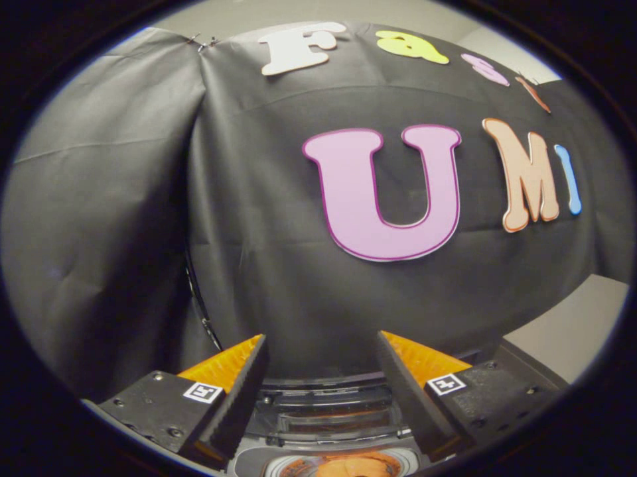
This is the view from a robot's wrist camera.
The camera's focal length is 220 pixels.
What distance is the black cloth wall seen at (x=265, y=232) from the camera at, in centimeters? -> 39.7 centimeters
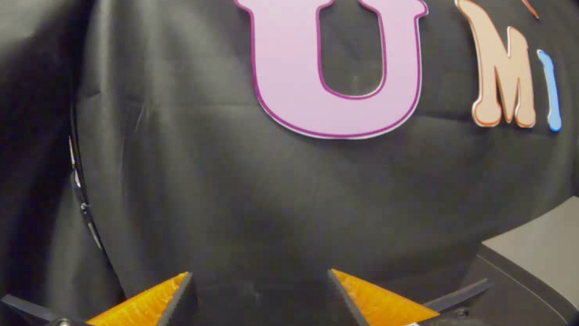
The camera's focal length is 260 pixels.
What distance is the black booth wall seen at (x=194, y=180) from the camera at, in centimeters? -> 36.3 centimeters
